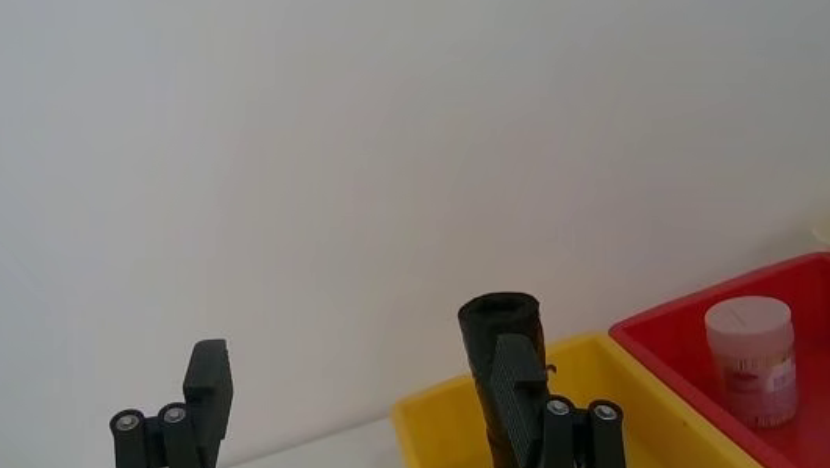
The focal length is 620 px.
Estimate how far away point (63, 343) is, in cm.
51.8
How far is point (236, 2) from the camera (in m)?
0.450
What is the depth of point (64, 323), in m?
0.511
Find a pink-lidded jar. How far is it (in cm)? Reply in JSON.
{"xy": [749, 327], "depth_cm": 40.4}
